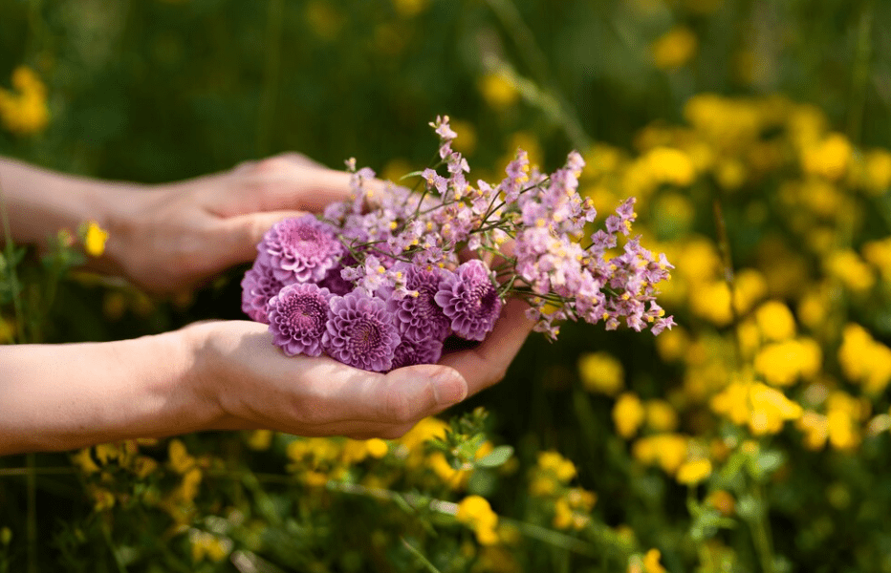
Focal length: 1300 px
- camera to the spot at pixel (367, 354) distance pls
- 0.697 m from the camera.
- What is the depth separation between the spot at pixel (621, 307) and the spot at pixel (877, 261), the farther of the two?
- by 0.339 m
- Roughly how far is the bouquet of purple flowers at (448, 265) from the spot at pixel (8, 216) in the actual scene?
- Looks like 0.363 m.
- How far away from the viewer does the spot at pixel (8, 216) sit?
- 0.911 m or so.
- Find the distance between the spot at pixel (877, 261) and the spot at pixel (367, 354).
- 0.526 m or so.
- Depth estimate for the bouquet of purple flowers at (448, 265), please.
- Depth: 0.724 m.
